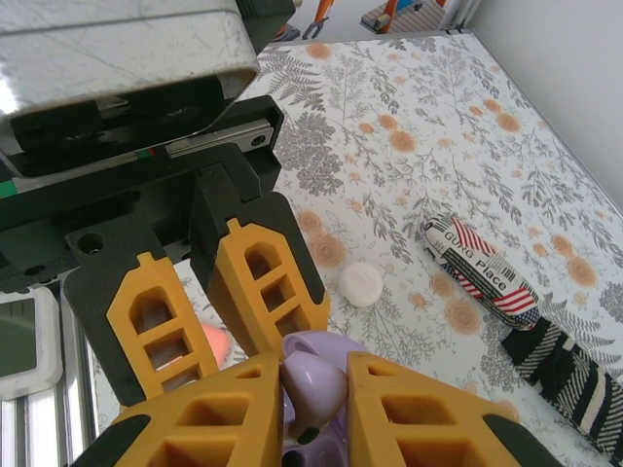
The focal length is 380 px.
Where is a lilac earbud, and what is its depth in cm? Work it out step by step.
Position in the image: (314, 383)
Edges: (310, 353), (320, 430)
Size in pixels = sqrt((320 - 310)^2 + (430 - 353)^2) = 78 px
Actual size: about 1.8 cm
Depth = focal length * actual size / size in pixels = 380 * 1.8 / 78 = 8.8 cm
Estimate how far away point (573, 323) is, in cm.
45.8
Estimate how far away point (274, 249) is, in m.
0.12
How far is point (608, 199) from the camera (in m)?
0.57
